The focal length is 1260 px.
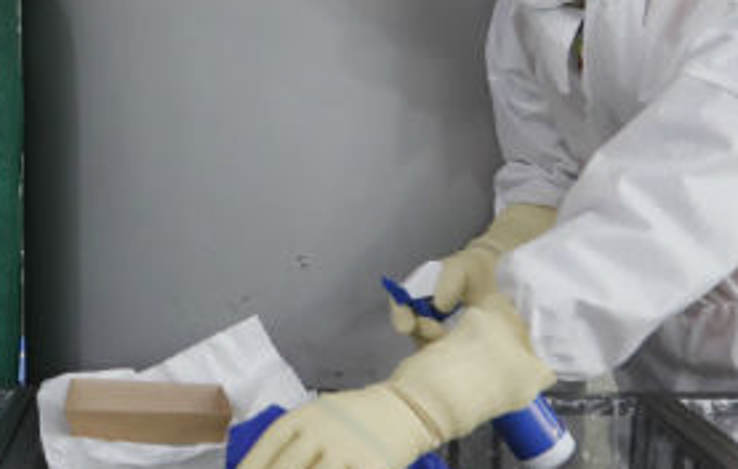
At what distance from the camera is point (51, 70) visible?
1569 millimetres

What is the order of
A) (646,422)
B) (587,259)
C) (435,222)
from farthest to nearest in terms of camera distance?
(435,222)
(646,422)
(587,259)

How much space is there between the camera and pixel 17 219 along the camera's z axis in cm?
149

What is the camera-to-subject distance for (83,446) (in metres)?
1.09

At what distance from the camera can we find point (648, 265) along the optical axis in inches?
42.9

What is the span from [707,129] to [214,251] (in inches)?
24.3

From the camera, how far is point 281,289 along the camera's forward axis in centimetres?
151

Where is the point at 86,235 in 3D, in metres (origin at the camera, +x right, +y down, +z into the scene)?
(-0.35, 0.00, 1.55)

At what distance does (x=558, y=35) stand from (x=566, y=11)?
30 millimetres

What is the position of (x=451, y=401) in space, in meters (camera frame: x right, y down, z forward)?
(0.06, 0.13, 0.99)

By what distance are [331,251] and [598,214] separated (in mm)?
463

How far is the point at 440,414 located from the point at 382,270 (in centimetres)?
55

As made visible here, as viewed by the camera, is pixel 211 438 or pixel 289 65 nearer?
pixel 211 438

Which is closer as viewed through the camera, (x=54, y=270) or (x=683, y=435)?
(x=683, y=435)

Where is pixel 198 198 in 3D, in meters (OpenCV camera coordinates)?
(-0.20, -0.04, 1.50)

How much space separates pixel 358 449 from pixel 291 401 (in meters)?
0.30

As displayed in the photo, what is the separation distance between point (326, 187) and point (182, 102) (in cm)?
20

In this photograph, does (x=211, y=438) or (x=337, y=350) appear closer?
(x=211, y=438)

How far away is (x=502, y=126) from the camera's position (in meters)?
1.52

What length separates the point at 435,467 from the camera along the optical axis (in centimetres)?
96

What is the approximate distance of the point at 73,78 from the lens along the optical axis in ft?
5.04

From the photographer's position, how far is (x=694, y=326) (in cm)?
152

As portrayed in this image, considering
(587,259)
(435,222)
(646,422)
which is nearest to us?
(587,259)
